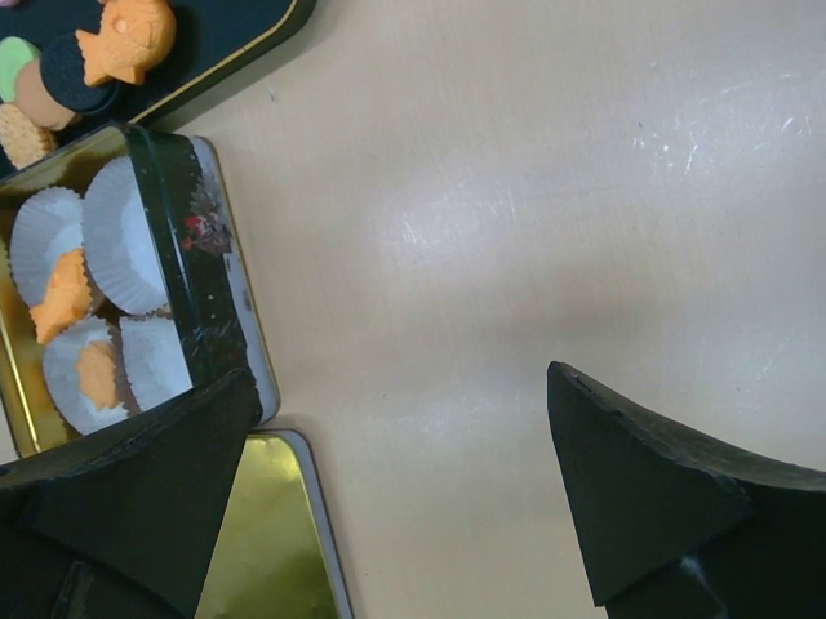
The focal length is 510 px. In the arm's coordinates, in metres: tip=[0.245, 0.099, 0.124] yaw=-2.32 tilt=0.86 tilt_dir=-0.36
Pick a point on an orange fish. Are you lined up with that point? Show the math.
Orange fish: pixel (133, 44)
Going straight down, the gripper lands at: (492, 333)
Error right in the image: about -0.186 m
Error up in the image: about 0.152 m
Image right, in the arm's axes = (cos(yaw), sin(yaw)) = (cos(-2.32), sin(-2.32)) = (-0.681, -0.732)
Image up, in the arm's axes = (-sin(yaw), cos(yaw)) = (0.732, -0.681)
Move = error right * image right + error up * image up = -0.186 * (-0.681, -0.732) + 0.152 * (0.732, -0.681) = (0.238, 0.033) m
New position = tip + move = (0.245, 0.099) + (0.238, 0.033) = (0.483, 0.132) m
Length of the move = sqrt(0.238^2 + 0.033^2) = 0.240 m
Lined up (within 0.02 m)? 0.240 >= 0.02, so no
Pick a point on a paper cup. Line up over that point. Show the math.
Paper cup: pixel (121, 257)
Going straight down, the gripper lands at: (492, 333)
Error right in the image: about -0.230 m
Error up in the image: about 0.040 m
Image right, in the arm's axes = (cos(yaw), sin(yaw)) = (cos(-2.32), sin(-2.32)) = (-0.681, -0.732)
Image up, in the arm's axes = (-sin(yaw), cos(yaw)) = (0.732, -0.681)
Move = error right * image right + error up * image up = -0.230 * (-0.681, -0.732) + 0.040 * (0.732, -0.681) = (0.186, 0.141) m
New position = tip + move = (0.245, 0.099) + (0.186, 0.141) = (0.431, 0.240) m
Length of the move = sqrt(0.186^2 + 0.141^2) = 0.233 m
Lined up already (within 0.02 m)? 0.233 >= 0.02, so no
